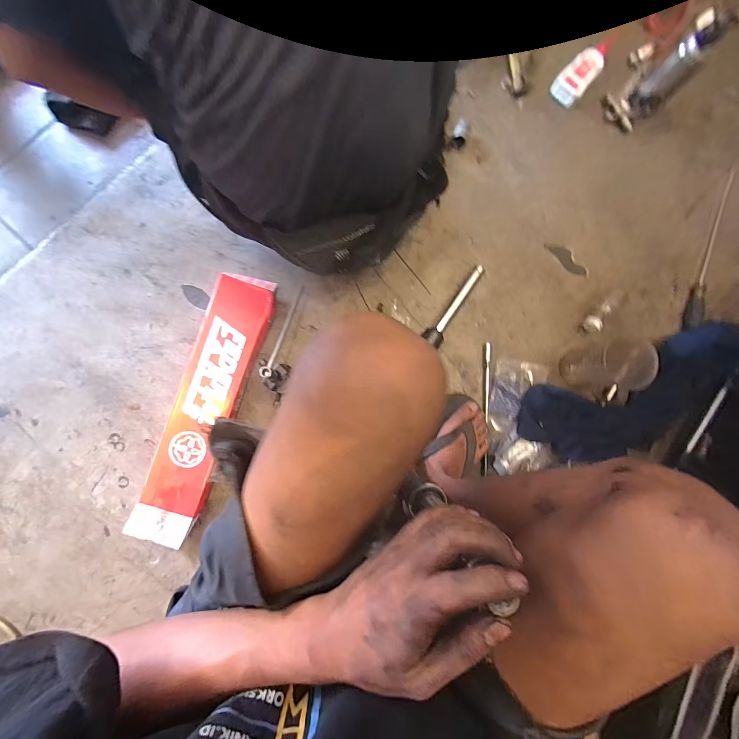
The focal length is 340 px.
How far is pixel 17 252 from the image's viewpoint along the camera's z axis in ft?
2.102

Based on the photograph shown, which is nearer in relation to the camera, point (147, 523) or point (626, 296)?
point (147, 523)

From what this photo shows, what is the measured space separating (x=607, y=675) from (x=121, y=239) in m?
0.878

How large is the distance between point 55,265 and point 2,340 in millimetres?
165

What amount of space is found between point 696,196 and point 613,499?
0.967 meters

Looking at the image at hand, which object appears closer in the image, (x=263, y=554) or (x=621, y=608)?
(x=621, y=608)

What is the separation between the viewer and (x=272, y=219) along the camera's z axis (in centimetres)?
45.7

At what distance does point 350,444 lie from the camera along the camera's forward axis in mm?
221

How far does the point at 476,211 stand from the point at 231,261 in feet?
1.675

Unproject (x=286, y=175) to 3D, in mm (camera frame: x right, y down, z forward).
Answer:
(-95, -221, 390)

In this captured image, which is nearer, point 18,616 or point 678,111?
point 18,616

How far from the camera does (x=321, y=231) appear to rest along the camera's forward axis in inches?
18.71

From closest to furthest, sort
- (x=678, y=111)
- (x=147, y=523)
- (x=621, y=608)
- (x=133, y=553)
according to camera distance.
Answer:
(x=621, y=608) → (x=147, y=523) → (x=133, y=553) → (x=678, y=111)

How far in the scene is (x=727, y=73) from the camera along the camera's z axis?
0.790 metres

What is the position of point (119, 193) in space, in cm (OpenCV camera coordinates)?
(-48.0, -34.0, 65.7)

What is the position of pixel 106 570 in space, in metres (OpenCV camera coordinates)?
(-0.475, 0.364, 0.617)

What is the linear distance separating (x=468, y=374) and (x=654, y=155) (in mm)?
678

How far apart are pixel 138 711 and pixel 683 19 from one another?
145.8 cm

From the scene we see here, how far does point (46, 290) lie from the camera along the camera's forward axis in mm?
637

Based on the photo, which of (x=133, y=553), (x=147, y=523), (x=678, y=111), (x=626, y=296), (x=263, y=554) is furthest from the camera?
(x=678, y=111)

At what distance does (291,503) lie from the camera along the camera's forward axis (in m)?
0.237

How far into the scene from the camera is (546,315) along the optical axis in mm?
713

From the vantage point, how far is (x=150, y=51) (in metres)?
0.307
